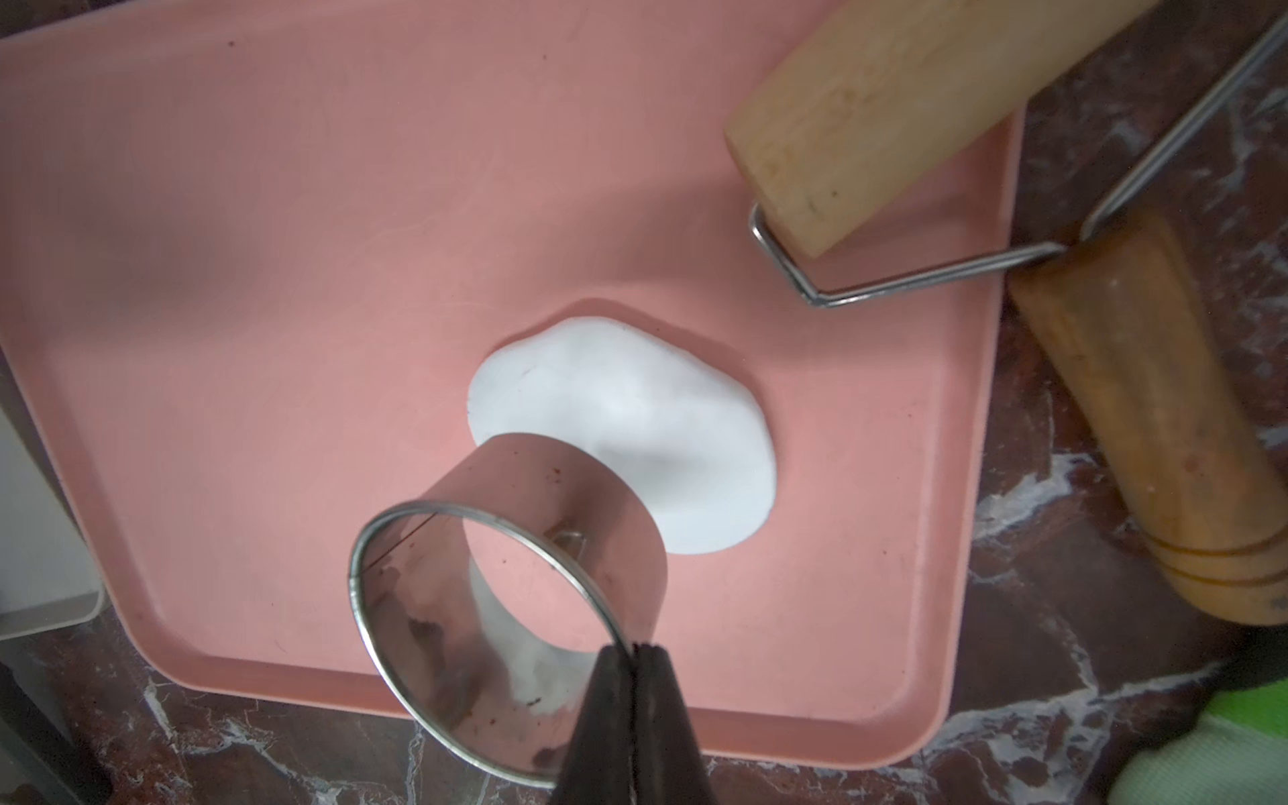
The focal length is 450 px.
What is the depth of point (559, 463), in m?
0.11
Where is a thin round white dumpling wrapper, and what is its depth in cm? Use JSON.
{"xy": [592, 384], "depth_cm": 15.5}
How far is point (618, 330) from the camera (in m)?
0.15
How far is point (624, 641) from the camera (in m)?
0.09
